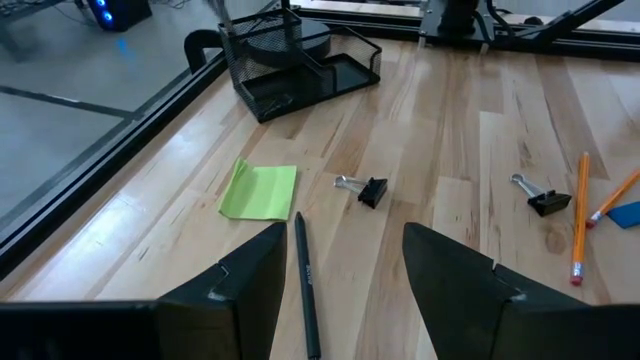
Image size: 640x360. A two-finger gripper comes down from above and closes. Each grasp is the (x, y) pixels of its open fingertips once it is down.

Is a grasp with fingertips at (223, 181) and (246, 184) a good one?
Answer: Yes

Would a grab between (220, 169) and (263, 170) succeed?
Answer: Yes

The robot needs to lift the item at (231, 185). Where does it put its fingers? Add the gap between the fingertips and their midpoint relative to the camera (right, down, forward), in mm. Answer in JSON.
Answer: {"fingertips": [[222, 185], [244, 187]], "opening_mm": 27, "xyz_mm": [-99, 5, 363]}

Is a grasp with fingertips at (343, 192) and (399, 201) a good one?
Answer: Yes

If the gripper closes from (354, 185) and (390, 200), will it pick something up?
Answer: Yes

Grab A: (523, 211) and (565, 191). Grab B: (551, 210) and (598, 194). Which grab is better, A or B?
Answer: A

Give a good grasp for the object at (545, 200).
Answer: [[524, 212], [572, 196]]

